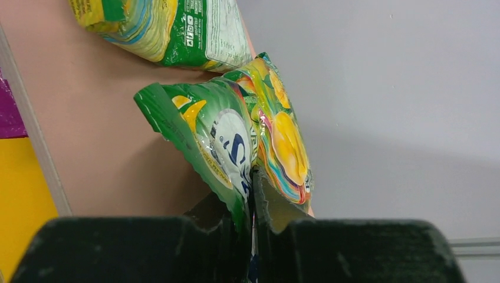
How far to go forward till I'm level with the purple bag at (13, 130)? 19 mm
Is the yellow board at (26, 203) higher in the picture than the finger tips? no
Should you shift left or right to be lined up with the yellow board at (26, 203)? left
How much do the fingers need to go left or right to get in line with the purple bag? left: 138 mm
